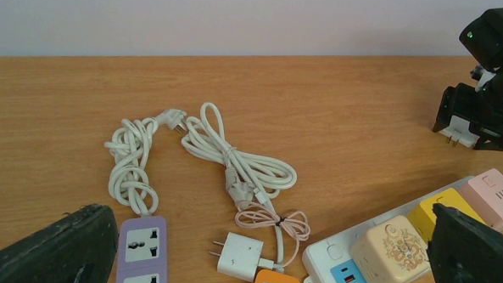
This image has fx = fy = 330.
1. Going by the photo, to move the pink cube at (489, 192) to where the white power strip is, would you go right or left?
left
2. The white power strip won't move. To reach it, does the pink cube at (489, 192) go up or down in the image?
down
